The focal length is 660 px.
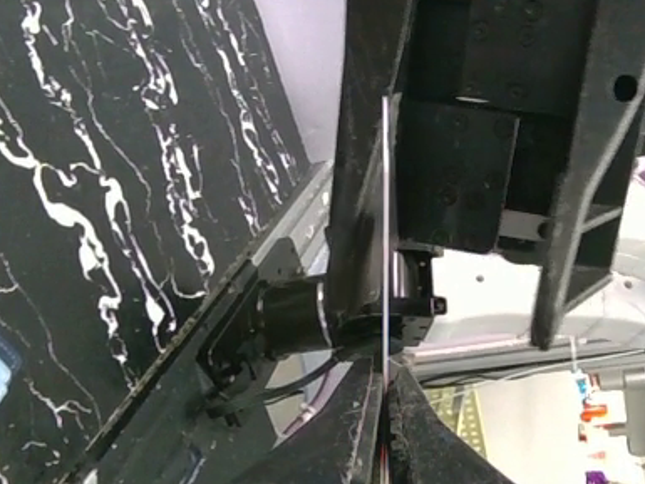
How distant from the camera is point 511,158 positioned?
20.9 cm

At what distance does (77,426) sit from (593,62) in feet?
0.977

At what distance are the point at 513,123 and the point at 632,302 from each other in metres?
0.328

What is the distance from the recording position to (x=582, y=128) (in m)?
0.175

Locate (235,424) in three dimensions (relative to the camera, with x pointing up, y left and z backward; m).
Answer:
(-0.135, 0.063, -0.484)

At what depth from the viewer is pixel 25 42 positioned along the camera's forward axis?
370 millimetres

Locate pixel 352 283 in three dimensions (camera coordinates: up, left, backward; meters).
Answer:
(-0.011, -0.008, -0.167)

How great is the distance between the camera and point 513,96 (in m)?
0.203

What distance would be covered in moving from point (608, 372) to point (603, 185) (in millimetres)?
669

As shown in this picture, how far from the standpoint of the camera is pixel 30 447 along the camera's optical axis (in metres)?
0.316

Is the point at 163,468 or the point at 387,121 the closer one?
the point at 387,121

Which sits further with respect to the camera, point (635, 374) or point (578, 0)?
point (635, 374)

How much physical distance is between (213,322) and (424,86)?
0.318 metres

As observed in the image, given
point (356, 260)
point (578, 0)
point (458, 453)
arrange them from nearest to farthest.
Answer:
point (458, 453) → point (356, 260) → point (578, 0)

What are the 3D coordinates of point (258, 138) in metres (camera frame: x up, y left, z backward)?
(0.095, 0.057, -0.623)

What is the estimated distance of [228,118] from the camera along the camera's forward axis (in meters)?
0.574

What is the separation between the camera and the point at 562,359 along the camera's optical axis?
77.7 centimetres

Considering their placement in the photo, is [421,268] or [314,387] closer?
[421,268]

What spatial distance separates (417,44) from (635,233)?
0.233m

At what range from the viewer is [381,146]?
184 mm

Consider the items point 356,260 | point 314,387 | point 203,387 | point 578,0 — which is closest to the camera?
point 356,260

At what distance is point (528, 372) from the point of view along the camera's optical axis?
0.789 meters

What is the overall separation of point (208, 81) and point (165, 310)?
0.211 m
